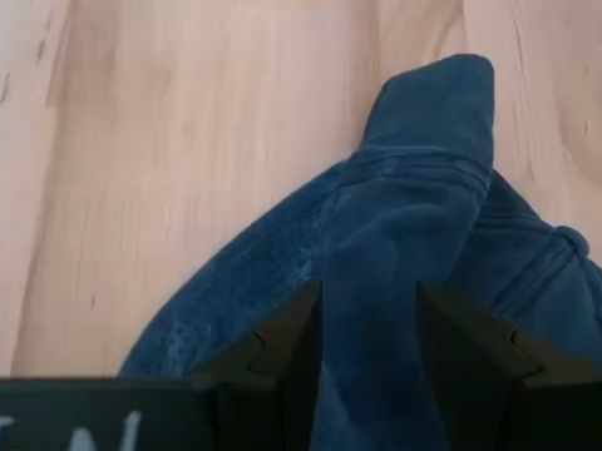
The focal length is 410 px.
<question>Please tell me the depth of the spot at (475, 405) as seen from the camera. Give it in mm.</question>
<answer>approximately 68 millimetres</answer>
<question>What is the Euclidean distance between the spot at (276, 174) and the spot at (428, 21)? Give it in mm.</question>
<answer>approximately 115 millimetres</answer>
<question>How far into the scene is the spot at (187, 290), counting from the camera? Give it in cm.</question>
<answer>approximately 15.3 centimetres</answer>
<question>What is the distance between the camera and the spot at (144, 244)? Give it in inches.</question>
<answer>approximately 6.6 inches</answer>
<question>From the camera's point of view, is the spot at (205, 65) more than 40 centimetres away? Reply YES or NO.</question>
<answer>NO</answer>
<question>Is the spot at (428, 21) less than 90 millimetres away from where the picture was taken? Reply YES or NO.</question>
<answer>NO</answer>
